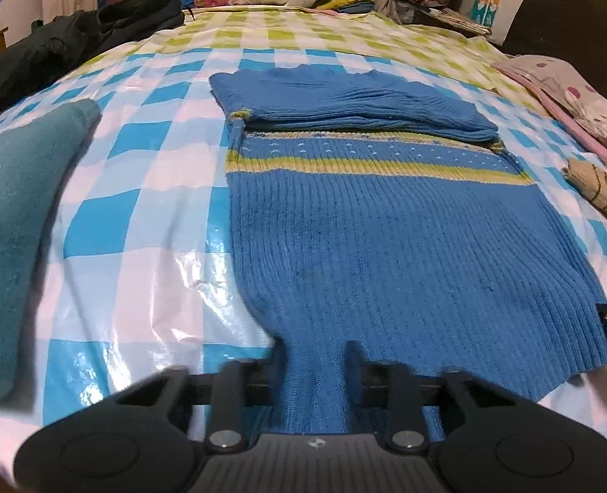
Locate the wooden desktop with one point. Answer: I don't see the wooden desktop anywhere in the frame.
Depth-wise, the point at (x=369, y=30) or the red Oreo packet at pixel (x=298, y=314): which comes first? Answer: I'd need a view that shows the red Oreo packet, and this one doesn't.
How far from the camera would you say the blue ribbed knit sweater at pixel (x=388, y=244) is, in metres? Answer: Roughly 0.20 m.
